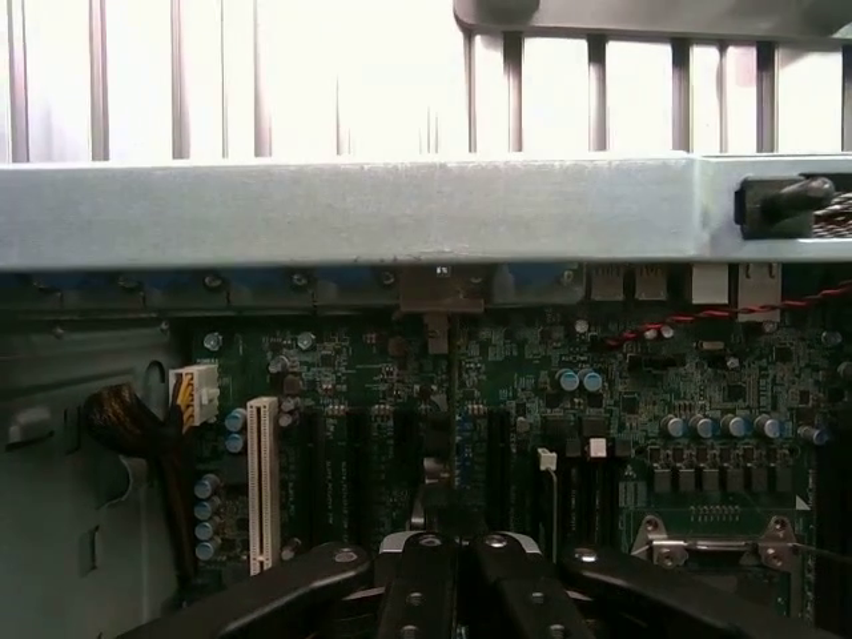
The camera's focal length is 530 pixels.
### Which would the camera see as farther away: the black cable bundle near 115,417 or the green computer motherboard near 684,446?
The green computer motherboard.

